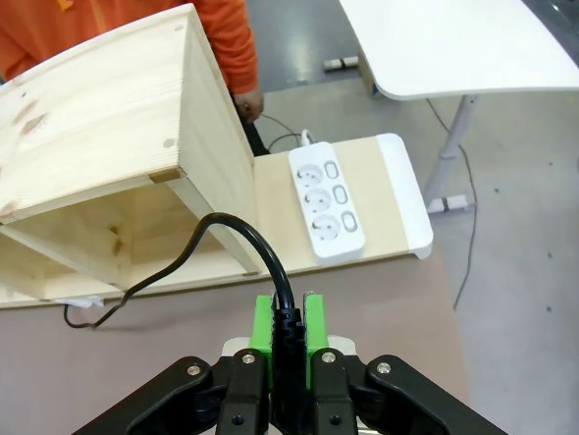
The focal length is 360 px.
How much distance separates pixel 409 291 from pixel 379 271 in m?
0.06

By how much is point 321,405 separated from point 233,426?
0.02 metres

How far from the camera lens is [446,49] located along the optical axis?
2.324ft

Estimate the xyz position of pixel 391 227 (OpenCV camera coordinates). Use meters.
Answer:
(0.144, 0.014, 0.491)

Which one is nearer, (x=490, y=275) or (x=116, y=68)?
(x=116, y=68)

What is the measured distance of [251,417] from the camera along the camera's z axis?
0.08 meters

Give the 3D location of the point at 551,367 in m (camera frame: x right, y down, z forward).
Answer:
(1.112, 0.628, 1.108)

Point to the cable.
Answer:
[244,230]

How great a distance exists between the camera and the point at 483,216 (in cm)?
143.5

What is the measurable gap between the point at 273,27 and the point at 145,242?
2.10 metres

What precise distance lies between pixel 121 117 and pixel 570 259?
5.904 feet

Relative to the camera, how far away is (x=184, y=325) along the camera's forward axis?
0.52 m

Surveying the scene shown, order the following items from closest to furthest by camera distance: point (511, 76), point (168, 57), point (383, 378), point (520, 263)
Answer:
point (383, 378) < point (168, 57) < point (511, 76) < point (520, 263)

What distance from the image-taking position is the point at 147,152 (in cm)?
23.3

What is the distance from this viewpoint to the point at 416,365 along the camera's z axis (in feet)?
1.50

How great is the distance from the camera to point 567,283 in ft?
4.07

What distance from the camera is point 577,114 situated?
1.58 m

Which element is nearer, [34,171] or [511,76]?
[34,171]
